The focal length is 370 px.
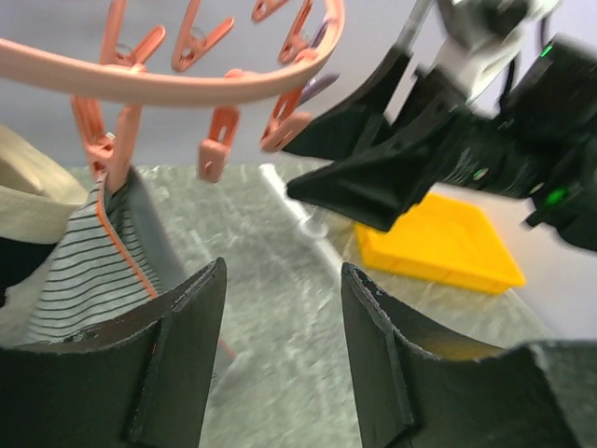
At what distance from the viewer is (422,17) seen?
42.8 centimetres

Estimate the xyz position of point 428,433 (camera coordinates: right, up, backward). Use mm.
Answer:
(22, -34, -60)

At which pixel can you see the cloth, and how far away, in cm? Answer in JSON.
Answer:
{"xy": [89, 271], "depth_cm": 23.7}

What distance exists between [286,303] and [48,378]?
0.530 m

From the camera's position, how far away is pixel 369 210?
0.264 m

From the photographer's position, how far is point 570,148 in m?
0.266

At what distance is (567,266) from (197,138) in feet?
2.665

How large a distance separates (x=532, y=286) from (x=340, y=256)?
48.9cm

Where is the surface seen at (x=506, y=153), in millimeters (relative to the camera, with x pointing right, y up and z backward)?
(154, 54, -268)

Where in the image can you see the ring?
[187,84]

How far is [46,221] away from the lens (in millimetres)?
274

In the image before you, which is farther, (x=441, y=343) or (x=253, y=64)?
(x=253, y=64)

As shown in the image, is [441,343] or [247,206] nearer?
[441,343]

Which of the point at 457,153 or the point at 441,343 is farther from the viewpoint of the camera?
the point at 457,153

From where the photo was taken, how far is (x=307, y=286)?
0.611 metres

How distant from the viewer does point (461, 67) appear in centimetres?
23.7

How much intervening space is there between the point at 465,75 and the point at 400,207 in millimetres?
95

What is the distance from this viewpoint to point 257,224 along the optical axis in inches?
26.35

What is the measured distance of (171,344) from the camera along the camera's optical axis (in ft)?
0.289
